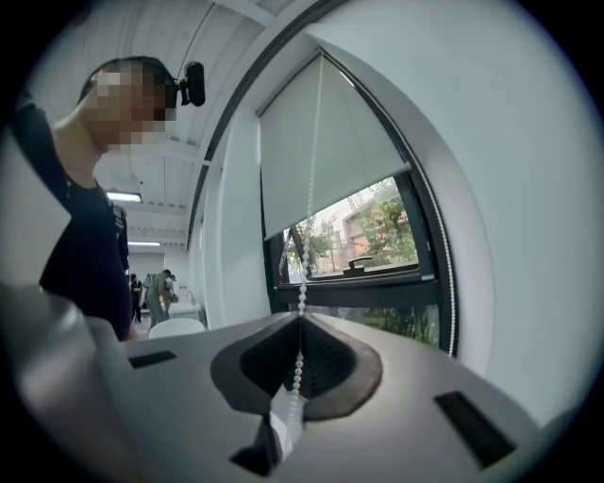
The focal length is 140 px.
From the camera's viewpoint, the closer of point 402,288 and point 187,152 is point 402,288.
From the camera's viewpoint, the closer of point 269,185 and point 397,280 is point 397,280.
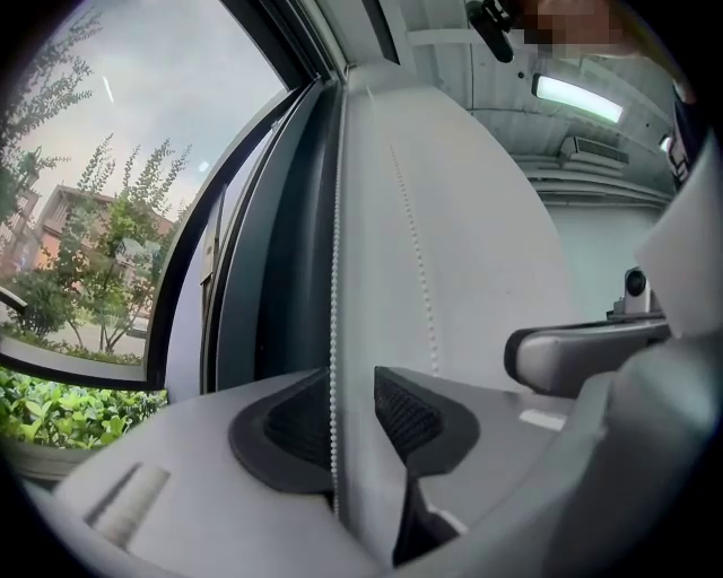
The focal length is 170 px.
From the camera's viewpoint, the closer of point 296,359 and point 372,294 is point 296,359.
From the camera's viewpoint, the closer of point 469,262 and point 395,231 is point 469,262.
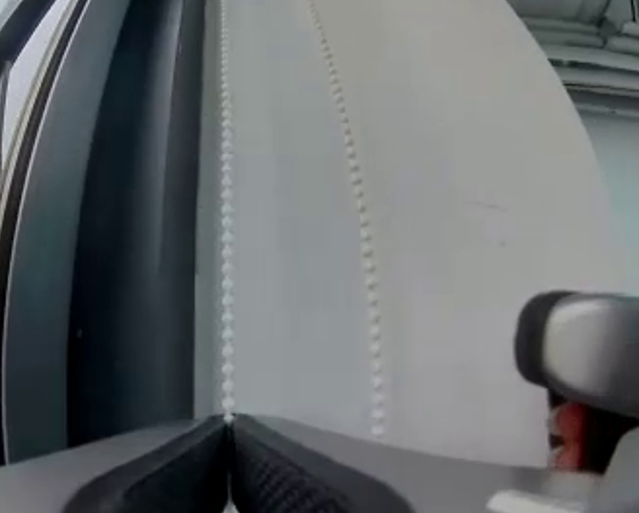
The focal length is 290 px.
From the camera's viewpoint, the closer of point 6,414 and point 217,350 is point 6,414.
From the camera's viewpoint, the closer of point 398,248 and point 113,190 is point 113,190.
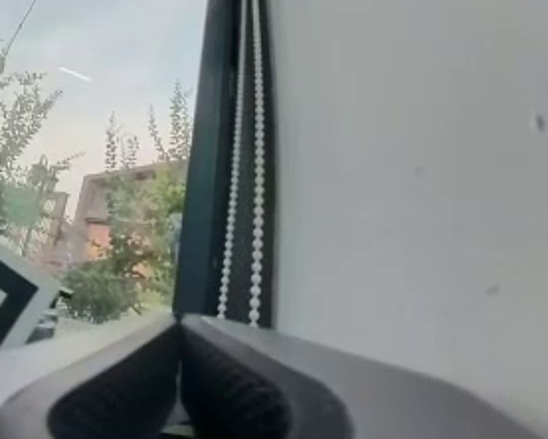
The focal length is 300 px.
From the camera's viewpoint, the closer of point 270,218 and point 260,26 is point 270,218.
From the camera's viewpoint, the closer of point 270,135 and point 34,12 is point 270,135.
